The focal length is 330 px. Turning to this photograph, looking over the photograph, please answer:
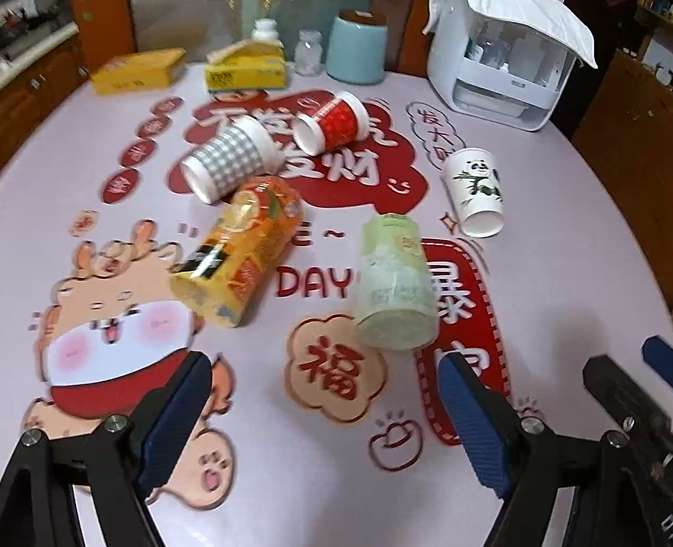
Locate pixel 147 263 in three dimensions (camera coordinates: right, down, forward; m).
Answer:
(-0.181, -0.009, 0.280)

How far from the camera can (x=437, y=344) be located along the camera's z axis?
0.912ft

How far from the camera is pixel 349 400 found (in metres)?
0.241

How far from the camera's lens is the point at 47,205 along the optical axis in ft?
0.983

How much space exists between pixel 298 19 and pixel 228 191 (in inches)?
19.23

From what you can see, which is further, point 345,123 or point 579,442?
point 345,123

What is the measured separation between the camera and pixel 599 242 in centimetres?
40.7

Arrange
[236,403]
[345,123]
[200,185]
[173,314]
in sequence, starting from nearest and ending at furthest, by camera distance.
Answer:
[236,403] → [173,314] → [200,185] → [345,123]

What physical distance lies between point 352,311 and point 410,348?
60mm

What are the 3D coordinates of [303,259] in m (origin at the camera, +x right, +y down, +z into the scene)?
(-0.030, -0.013, 0.307)

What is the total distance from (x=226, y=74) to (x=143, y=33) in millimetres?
307

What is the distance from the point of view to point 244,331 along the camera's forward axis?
0.852ft

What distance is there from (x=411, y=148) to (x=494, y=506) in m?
0.439

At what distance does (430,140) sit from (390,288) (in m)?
0.332

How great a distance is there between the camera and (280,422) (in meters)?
0.224

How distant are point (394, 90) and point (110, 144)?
19.73 inches

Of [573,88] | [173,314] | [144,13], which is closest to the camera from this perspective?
[173,314]

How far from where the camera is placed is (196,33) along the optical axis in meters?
0.519

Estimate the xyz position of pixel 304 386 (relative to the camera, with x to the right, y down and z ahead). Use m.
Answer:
(-0.024, 0.087, 0.242)

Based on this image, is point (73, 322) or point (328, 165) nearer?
point (73, 322)

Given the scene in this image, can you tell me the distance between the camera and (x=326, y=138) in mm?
366

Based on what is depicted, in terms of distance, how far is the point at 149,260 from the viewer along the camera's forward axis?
11.10 inches

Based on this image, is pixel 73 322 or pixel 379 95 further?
pixel 379 95
